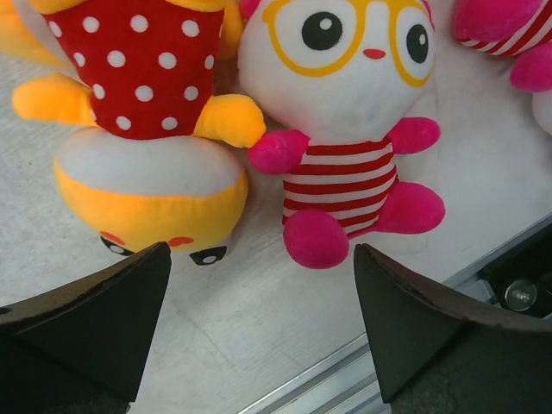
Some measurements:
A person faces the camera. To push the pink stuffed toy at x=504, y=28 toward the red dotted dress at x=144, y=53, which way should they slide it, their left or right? Right.
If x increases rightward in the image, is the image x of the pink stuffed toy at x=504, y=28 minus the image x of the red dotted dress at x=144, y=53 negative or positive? Positive.
